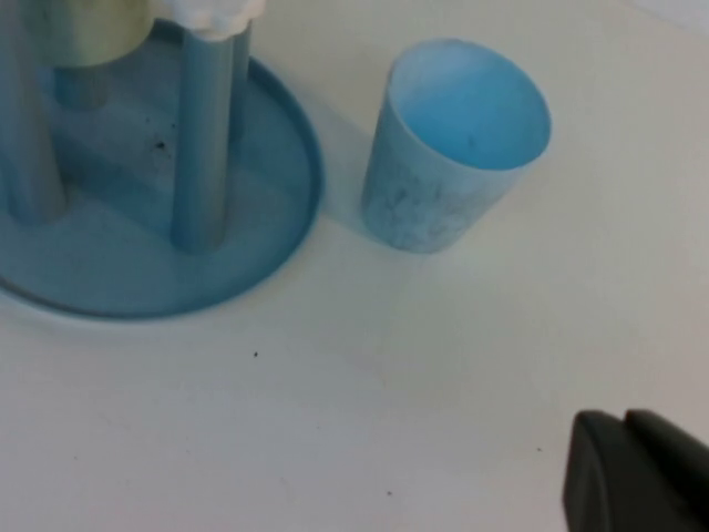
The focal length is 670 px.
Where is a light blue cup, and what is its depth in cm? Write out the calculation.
Pixel: (466, 121)
Edges: (435, 251), (483, 48)
Apparent span = sqrt((483 - 435)^2 + (251 - 48)^2) = 209 px
True span ≈ 10.0 cm
Depth = focal length * true span / apparent span = 670 * 10.0 / 209 = 32.1 cm
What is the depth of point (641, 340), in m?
0.368
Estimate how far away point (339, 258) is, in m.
0.342
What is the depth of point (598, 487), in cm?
9.8
